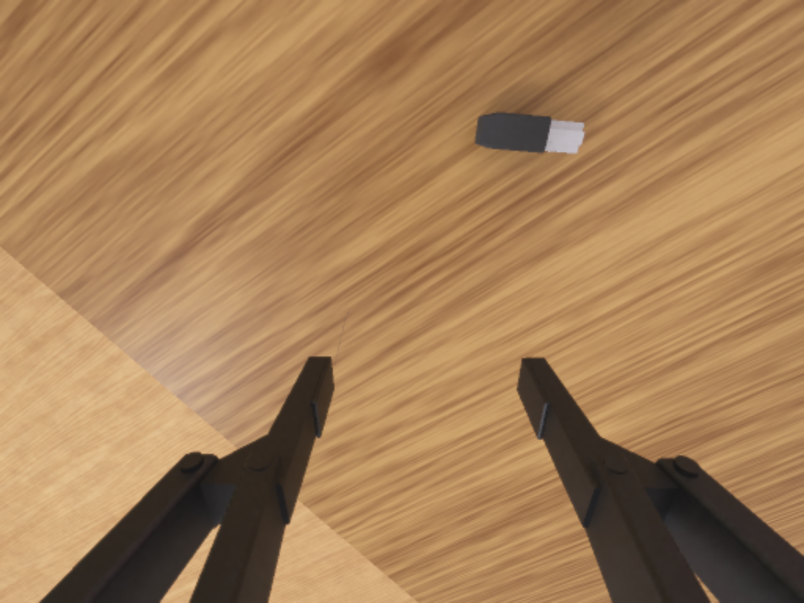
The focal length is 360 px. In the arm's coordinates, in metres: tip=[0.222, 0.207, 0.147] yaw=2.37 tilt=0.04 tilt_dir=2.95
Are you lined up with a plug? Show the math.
Plug: pixel (528, 132)
Going straight down, the gripper lands at: (414, 290)
Offset right in the picture ≈ 0.045 m
Offset up in the picture ≈ 0.074 m
Picture right, in the arm's axes = (cos(yaw), sin(yaw)) = (cos(2.37), sin(2.37)) = (-0.717, 0.697)
Picture up, in the arm's axes = (-sin(yaw), cos(yaw)) = (-0.697, -0.717)
Move = offset right * picture right + offset up * picture up = 0.045 * (-0.717, 0.697) + 0.074 * (-0.697, -0.717) = (-0.084, -0.022) m
Target = tip + move = (0.222, 0.207) + (-0.084, -0.022) = (0.138, 0.185) m
Distance to move = sqrt((-0.084)^2 + (-0.022)^2) = 0.087 m
Lined up (within 0.02 m)? 0.087 >= 0.02, so no
